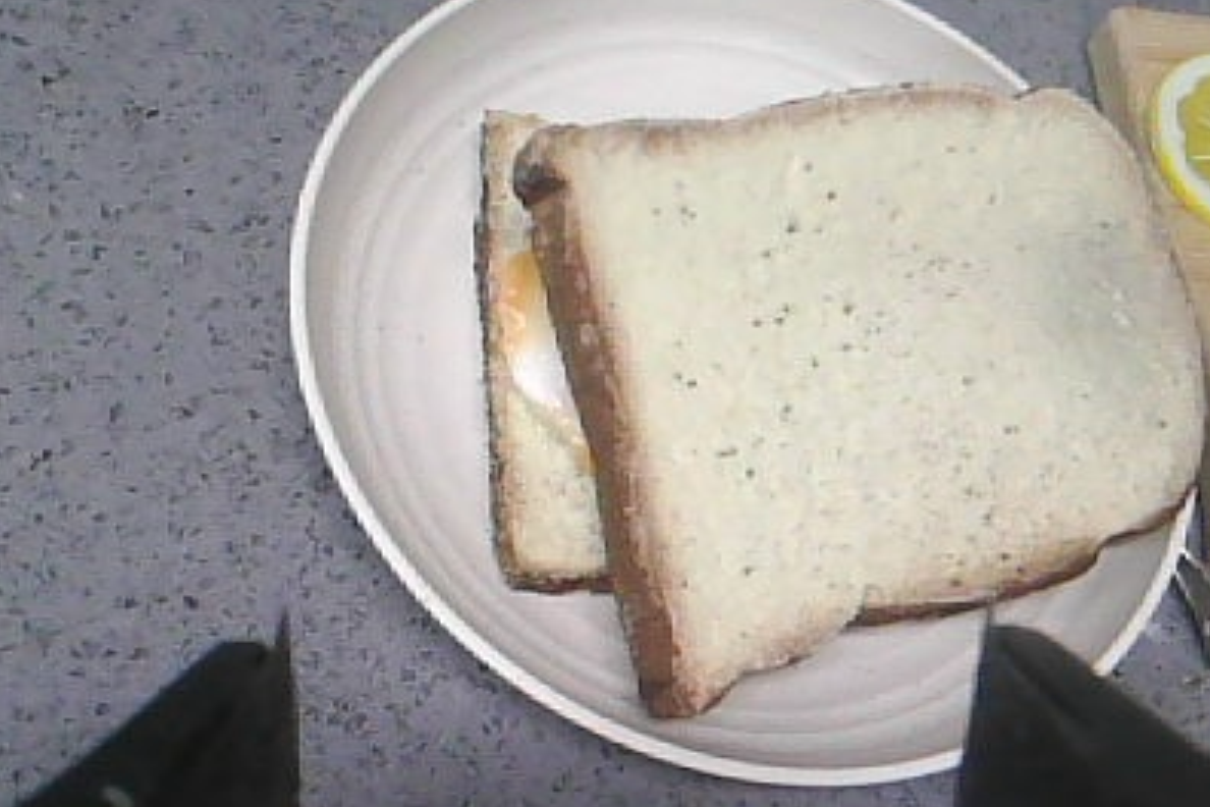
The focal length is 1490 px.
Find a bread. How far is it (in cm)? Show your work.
Location: (878, 334)
Endpoints: (817, 99), (941, 610)
Size in the image = √((941 - 817)² + (610 - 99)²) = 526 px
Physical size ≈ 10.6 cm
Depth = focal length × physical size / size in the image = 1490 × 10.6 / 526 = 30.0 cm
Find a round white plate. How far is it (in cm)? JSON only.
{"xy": [634, 29], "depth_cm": 36.4}
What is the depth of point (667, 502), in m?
0.277
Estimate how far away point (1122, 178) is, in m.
0.336
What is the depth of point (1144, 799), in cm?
8.7
